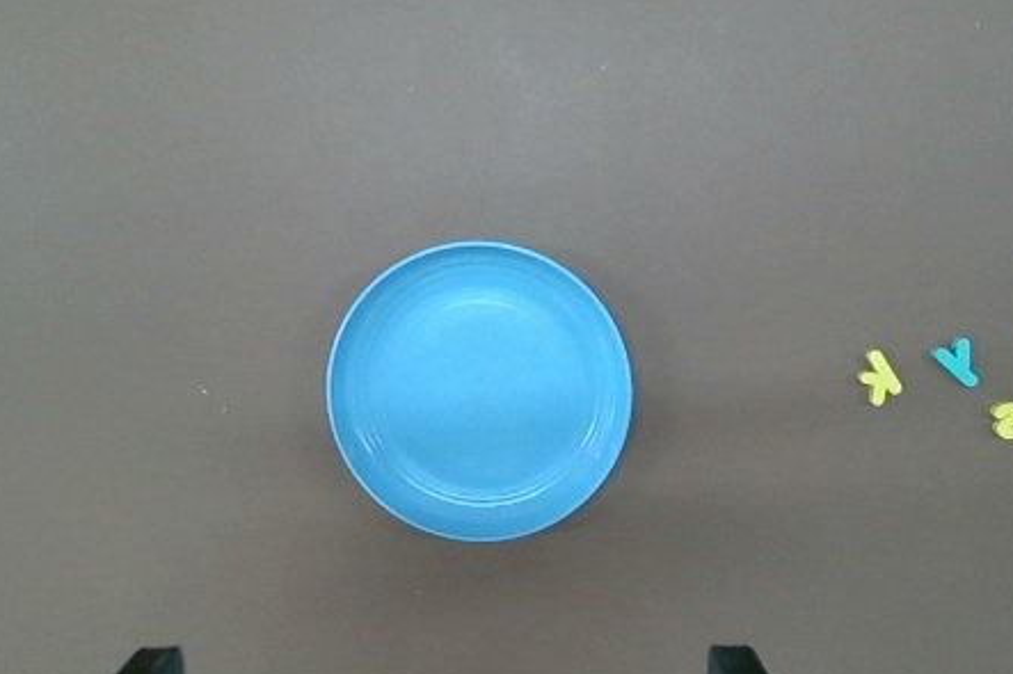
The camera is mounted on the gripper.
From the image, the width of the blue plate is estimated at 20 centimeters.
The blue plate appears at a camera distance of 59 centimeters.
